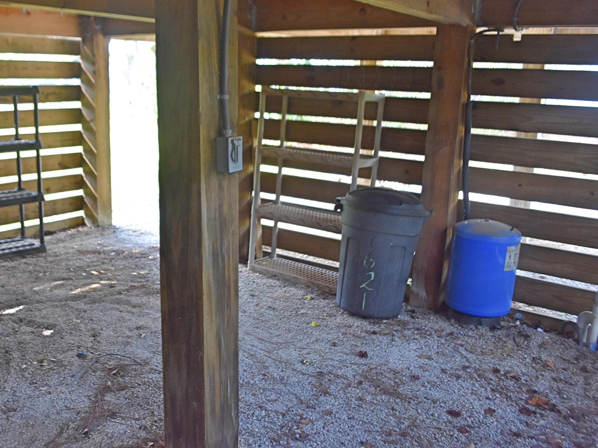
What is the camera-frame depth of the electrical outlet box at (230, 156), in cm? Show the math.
Opposite edges: (229, 136), (229, 173)
Physical size across the view ≈ 11.7 cm
Size in the image = 173 − 136 = 37 px
Focal length ≈ 590 px
Distance = focal length × physical size / size in the image = 590 × 11.7 / 37 = 186.6 cm
